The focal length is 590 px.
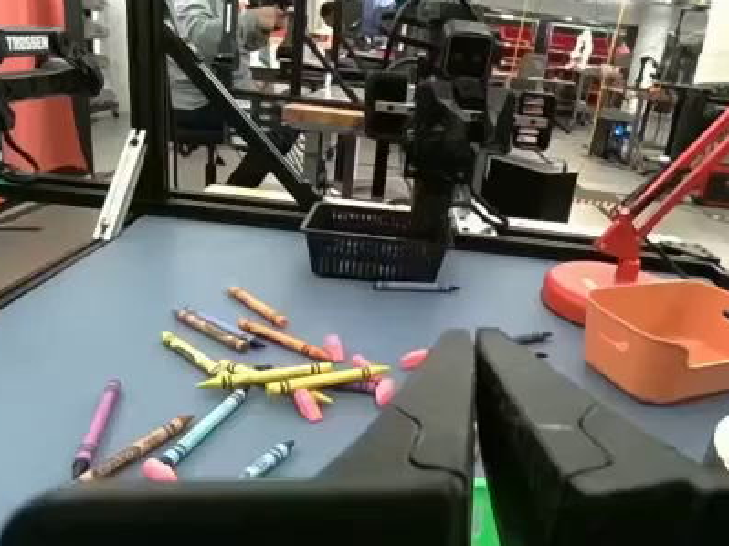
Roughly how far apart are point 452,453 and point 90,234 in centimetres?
70.8

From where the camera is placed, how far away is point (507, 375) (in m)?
0.08

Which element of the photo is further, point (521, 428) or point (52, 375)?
point (52, 375)

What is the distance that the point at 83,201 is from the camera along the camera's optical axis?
2.587ft

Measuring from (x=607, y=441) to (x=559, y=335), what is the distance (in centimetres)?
50.6

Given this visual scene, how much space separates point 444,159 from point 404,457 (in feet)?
1.73

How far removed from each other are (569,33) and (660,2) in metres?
0.57

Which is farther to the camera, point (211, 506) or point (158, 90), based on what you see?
point (158, 90)

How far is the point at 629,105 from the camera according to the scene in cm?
353.7

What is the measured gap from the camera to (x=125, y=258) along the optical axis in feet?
2.08

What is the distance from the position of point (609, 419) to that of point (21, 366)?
453 mm

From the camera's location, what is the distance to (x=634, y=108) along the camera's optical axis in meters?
3.48

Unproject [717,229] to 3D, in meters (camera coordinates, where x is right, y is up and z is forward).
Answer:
(1.784, 0.221, 2.865)

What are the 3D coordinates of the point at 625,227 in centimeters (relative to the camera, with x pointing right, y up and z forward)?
(26.6, 4.6, 58.5)

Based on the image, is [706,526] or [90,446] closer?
[706,526]

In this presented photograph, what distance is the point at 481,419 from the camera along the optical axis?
8.8 cm

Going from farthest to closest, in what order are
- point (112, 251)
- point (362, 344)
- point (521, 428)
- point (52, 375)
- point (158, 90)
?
point (158, 90) > point (112, 251) > point (362, 344) > point (52, 375) > point (521, 428)

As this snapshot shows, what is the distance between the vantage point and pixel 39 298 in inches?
20.97

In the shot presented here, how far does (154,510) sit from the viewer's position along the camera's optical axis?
3.6 centimetres

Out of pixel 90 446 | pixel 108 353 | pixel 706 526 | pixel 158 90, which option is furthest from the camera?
pixel 158 90

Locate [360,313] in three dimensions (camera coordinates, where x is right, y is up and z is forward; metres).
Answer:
(-0.002, -0.037, 0.553)

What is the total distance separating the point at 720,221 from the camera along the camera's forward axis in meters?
2.97

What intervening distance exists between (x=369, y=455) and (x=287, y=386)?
34.9 centimetres
